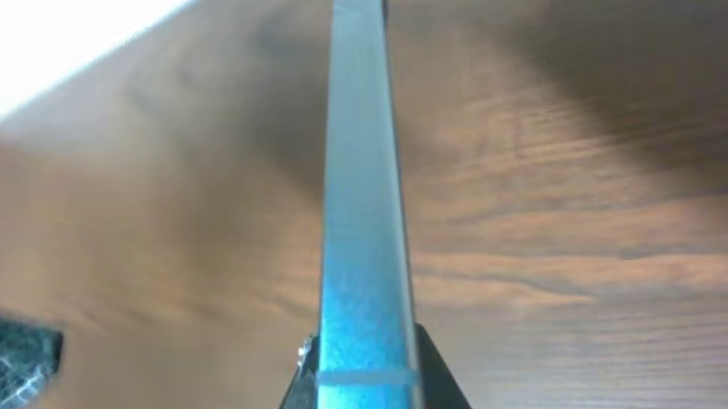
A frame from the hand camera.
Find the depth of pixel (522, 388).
26 cm
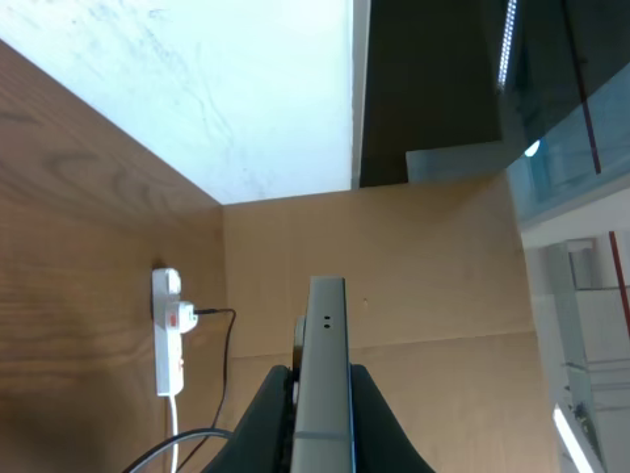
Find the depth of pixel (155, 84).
54 cm
